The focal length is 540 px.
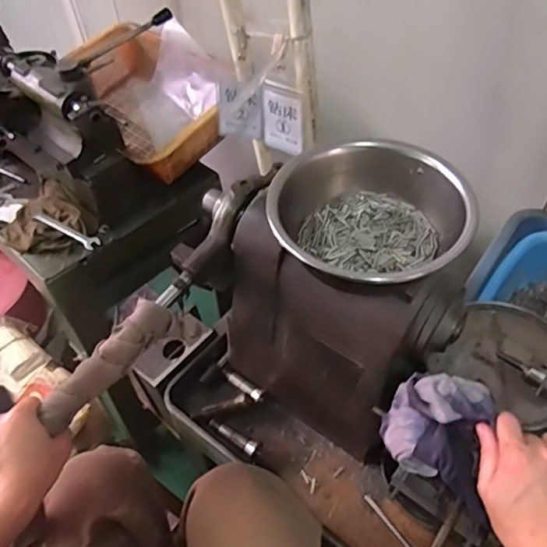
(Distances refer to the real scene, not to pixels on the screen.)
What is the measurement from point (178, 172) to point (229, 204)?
1.539ft

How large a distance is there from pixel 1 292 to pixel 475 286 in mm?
1193

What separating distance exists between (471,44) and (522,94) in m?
0.11

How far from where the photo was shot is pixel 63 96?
83.6 cm

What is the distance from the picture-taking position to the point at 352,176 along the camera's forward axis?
0.55 m

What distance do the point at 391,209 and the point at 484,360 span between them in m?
0.19

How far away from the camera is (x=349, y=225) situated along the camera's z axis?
1.775 feet

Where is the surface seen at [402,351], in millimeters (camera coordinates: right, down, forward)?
(125, 75, 526)

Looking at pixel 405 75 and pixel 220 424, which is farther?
pixel 405 75

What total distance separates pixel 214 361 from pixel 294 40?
0.44 metres

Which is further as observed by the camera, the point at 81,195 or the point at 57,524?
the point at 81,195

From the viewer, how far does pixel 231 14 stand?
0.67m

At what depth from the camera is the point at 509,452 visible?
16.31 inches

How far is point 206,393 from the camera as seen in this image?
0.76 metres

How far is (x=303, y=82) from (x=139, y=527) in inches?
20.88

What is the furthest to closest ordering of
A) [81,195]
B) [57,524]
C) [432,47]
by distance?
[81,195]
[432,47]
[57,524]

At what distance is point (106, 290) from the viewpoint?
1.02 m

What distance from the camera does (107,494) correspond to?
52.4 cm

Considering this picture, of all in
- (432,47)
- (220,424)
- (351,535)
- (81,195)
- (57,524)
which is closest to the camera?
(57,524)

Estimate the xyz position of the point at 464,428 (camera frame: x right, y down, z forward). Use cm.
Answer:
(16.2, 13.2, 46.1)

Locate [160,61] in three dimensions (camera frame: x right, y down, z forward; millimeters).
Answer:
(-251, -471, 1212)

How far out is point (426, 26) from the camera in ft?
2.69

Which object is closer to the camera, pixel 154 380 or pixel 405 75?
pixel 154 380
